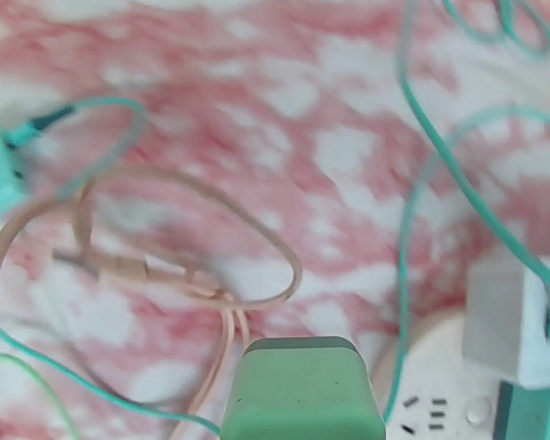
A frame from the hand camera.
(1) depth from camera for point 66,334
In inches, please.
Solution: 9.0 inches
(2) Please tell me the depth of point 434,84 as seen from the camera. In inches, please.
Solution: 10.1 inches
(3) From where this photo was taken, how far away is point 27,435? In inches, please.
Solution: 8.7 inches
(4) Not the pixel distance, the real one: how far is point 335,280 from point 434,84? In inches, please.
Solution: 4.6 inches
(5) depth from camera for point 136,409
In inches, please.
Solution: 8.9 inches
(6) Point 211,217 — depth? In inches, please.
Solution: 9.5 inches
